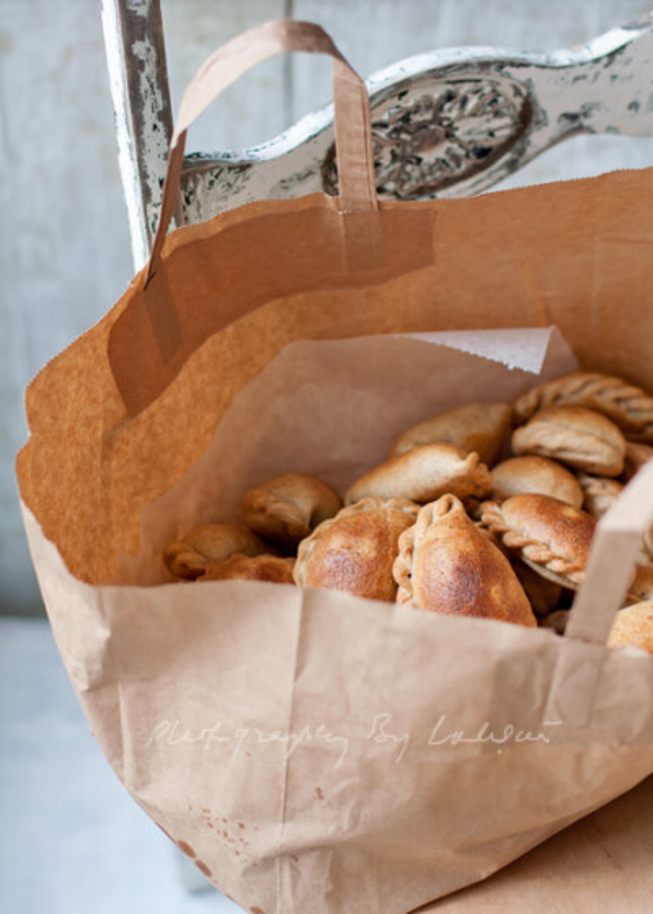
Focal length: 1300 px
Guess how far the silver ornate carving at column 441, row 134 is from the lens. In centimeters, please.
92.3
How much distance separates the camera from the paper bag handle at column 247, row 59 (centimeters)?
71.6
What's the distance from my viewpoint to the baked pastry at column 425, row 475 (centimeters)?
87.0
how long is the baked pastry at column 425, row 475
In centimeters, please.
9.3
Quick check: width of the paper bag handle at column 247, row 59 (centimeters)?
11.4
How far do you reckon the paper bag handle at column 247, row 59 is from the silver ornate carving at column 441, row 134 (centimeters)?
24.2
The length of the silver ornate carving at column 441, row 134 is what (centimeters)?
15.7
